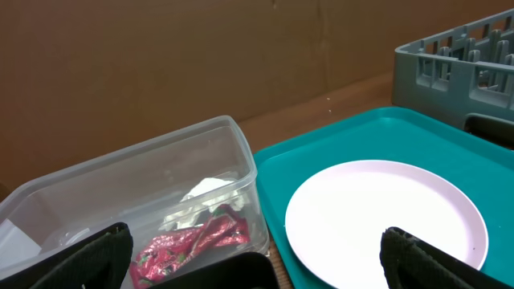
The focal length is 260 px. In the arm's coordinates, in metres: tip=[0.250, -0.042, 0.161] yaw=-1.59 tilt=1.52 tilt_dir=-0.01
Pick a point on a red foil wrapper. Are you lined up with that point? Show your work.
Red foil wrapper: pixel (175, 247)
Where the gripper would land, going straight down: below the picture
Gap right in the picture ≈ -0.129 m
Gap up in the picture ≈ 0.133 m
Picture right, in the arm's axes = (cos(yaw), sin(yaw)) = (cos(-1.59), sin(-1.59)) = (-0.019, -1.000)
Picture up, in the arm's axes = (-sin(yaw), cos(yaw)) = (1.000, -0.019)
Move = gap right × picture right + gap up × picture up = -0.129 × (-0.019, -1.000) + 0.133 × (1.000, -0.019) = (0.135, 0.126) m
New position = tip + move = (0.250, -0.042) + (0.135, 0.126) = (0.385, 0.084) m
Length of the move = √(0.135² + 0.126²) = 0.185 m
Lined up (within 0.02 m)? 0.185 ≥ 0.02, so no
